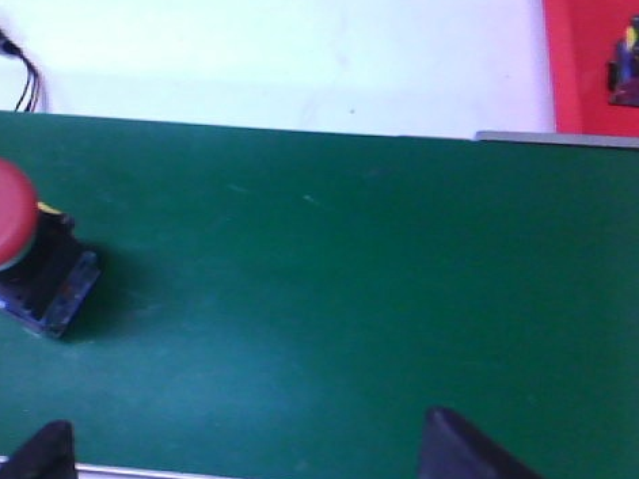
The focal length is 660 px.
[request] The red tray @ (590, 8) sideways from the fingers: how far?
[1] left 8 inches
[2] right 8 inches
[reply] 2
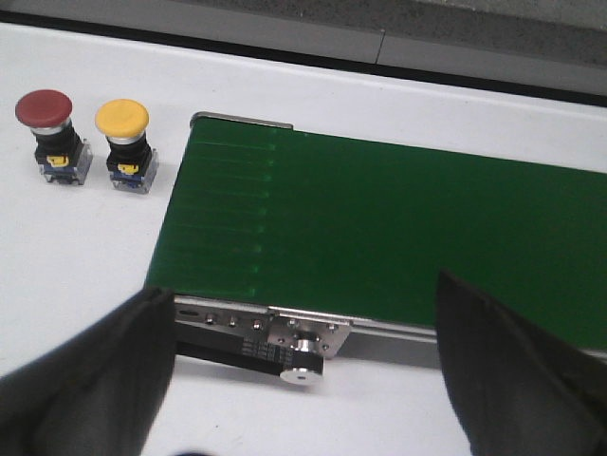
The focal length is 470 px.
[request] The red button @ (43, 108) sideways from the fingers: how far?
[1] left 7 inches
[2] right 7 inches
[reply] 1
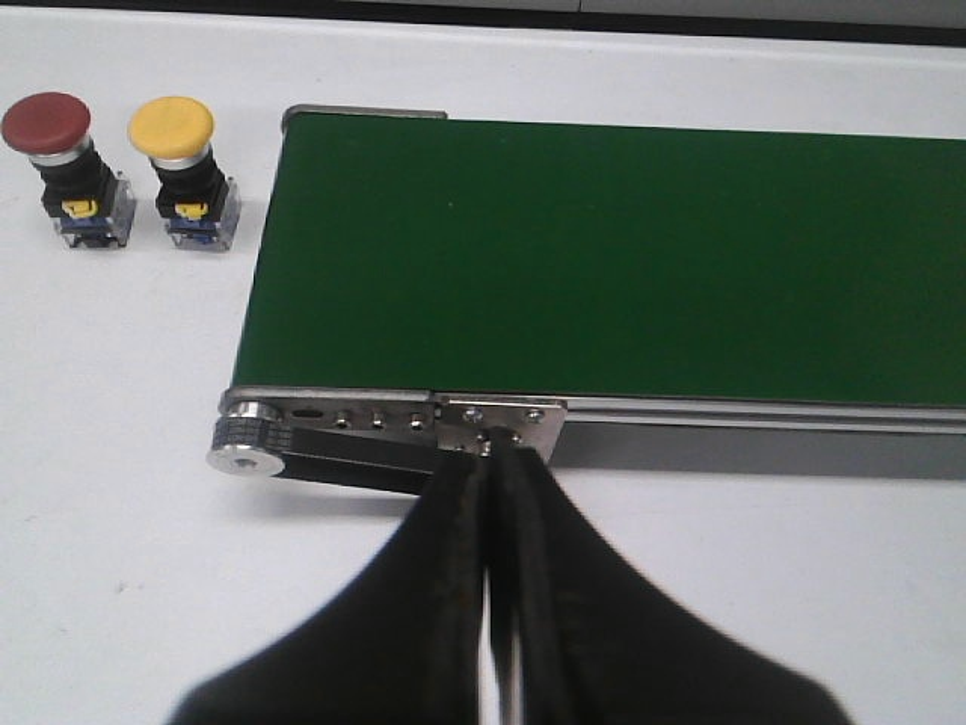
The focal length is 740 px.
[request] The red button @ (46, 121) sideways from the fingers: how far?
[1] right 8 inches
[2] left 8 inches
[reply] 2
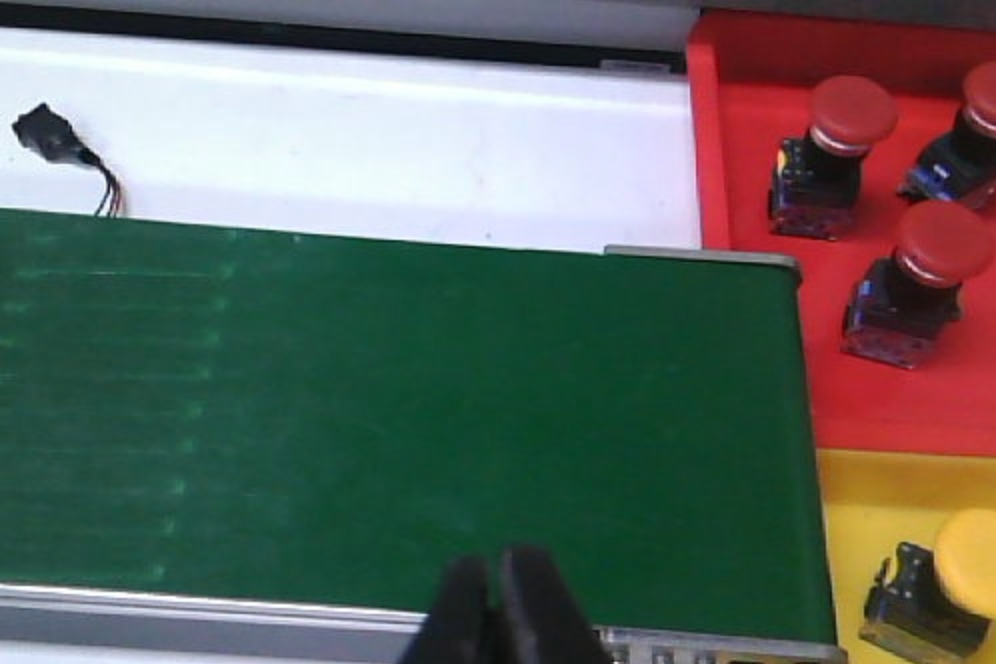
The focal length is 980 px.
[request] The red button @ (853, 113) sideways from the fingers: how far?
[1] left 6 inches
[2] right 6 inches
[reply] 2
